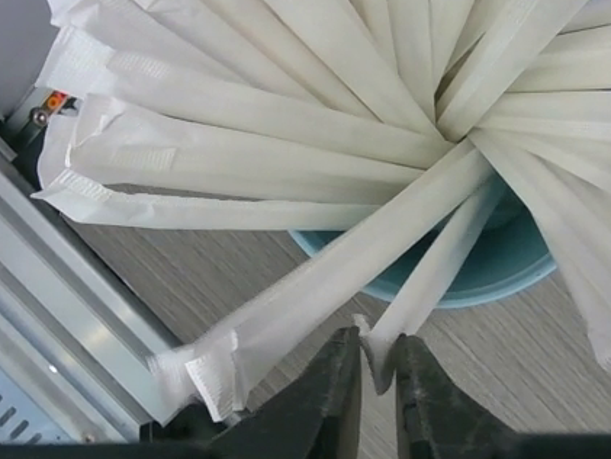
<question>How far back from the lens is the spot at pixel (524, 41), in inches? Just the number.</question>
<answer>5.4</answer>
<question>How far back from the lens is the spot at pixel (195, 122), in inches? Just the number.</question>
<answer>5.6</answer>
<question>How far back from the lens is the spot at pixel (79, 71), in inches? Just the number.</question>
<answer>5.0</answer>
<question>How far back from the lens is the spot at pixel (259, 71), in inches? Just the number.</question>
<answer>5.9</answer>
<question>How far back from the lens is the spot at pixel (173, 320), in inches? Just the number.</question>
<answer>14.6</answer>
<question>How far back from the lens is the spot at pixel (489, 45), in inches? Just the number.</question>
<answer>5.7</answer>
